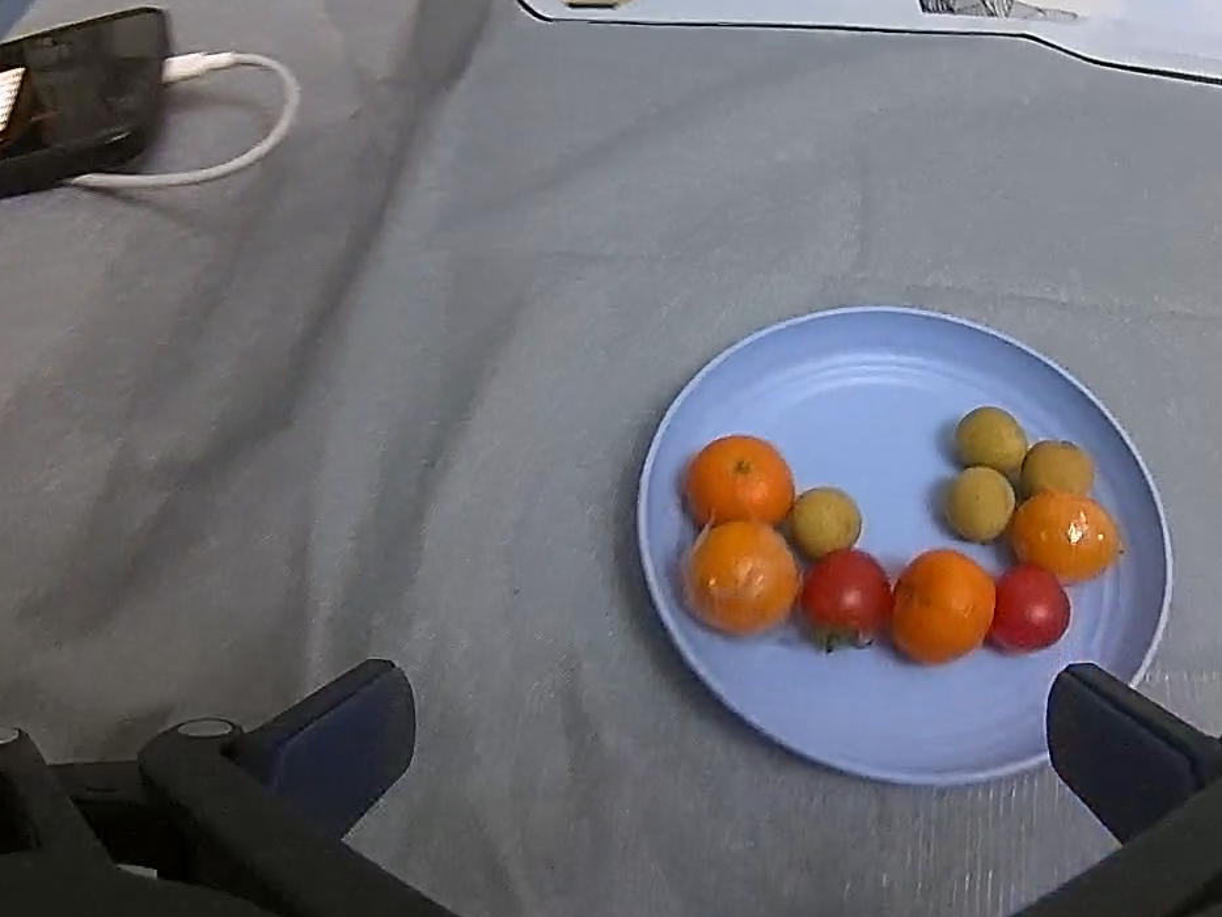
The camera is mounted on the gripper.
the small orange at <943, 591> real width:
1.3 inches.
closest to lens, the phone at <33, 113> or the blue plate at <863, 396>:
The phone.
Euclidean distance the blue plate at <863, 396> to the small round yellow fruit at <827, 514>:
2.7 inches.
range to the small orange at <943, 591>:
12.1 inches.
